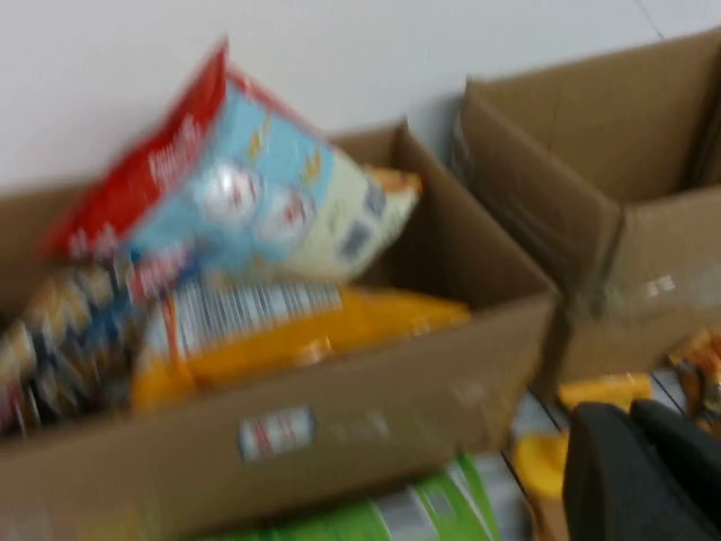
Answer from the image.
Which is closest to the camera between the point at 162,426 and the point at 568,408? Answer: The point at 162,426
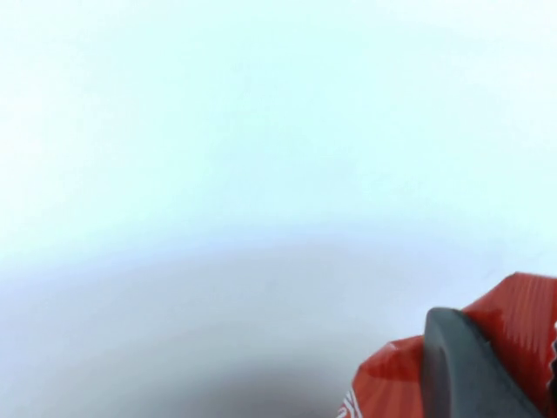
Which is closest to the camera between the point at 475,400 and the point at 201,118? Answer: The point at 475,400
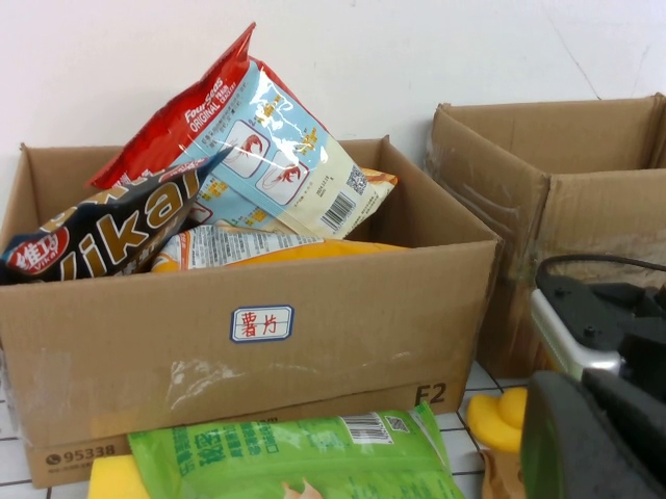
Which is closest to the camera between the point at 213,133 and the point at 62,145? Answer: The point at 213,133
